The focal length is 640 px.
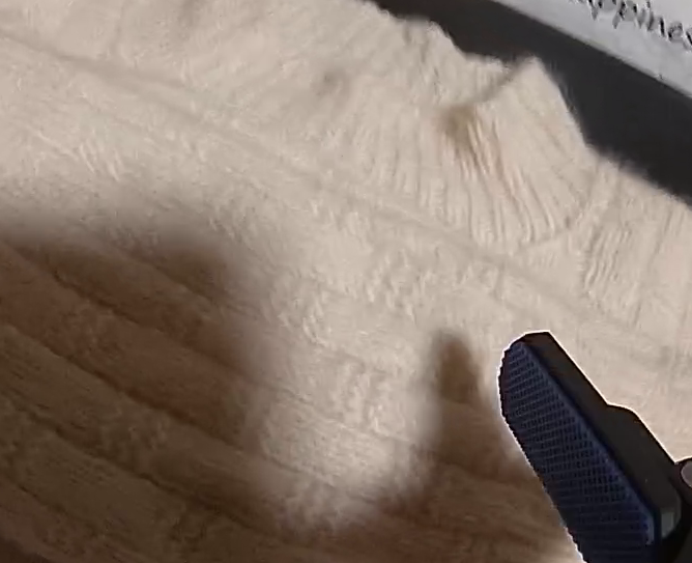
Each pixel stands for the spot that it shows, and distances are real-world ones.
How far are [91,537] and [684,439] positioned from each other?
15.2 centimetres

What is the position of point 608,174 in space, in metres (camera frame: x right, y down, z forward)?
(0.089, -0.032, 0.198)

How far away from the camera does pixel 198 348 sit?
0.142 m

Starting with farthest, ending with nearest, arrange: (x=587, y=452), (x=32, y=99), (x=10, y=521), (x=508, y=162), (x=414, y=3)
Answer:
(x=414, y=3)
(x=508, y=162)
(x=32, y=99)
(x=10, y=521)
(x=587, y=452)

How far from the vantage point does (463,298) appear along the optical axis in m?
0.162

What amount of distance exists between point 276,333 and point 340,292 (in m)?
0.019

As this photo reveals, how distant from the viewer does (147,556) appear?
121mm

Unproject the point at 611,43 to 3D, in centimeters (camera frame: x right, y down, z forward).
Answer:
(24.8, -19.9, 51.0)

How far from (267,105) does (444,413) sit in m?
0.103

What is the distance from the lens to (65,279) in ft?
0.467

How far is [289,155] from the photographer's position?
0.169m

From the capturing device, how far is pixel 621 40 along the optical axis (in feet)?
1.665

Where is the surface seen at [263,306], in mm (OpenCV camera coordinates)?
(-19, 6, 148)

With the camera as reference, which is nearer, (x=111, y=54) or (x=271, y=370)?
(x=271, y=370)

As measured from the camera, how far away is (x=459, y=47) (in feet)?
0.737

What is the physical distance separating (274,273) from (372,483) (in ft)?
0.181

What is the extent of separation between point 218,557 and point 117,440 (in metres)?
0.033

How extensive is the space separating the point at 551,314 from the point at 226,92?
4.50 inches

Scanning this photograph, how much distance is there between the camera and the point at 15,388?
5.08 inches

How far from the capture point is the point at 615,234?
189 mm

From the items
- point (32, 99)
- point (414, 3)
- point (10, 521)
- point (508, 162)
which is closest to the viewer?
point (10, 521)

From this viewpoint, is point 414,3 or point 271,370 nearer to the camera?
point 271,370

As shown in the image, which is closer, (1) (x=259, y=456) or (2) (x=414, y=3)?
(1) (x=259, y=456)
